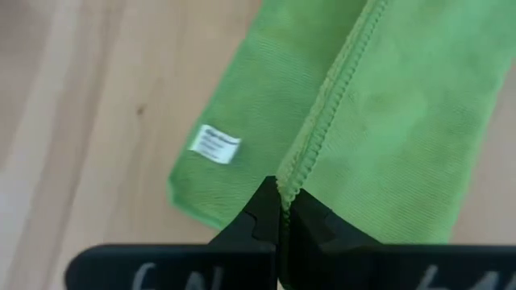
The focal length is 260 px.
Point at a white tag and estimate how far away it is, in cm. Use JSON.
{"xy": [215, 145], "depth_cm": 17.6}
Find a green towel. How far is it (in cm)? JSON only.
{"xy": [353, 100], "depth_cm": 18.4}
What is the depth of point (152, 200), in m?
0.17
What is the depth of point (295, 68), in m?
0.19
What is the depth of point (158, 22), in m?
0.19
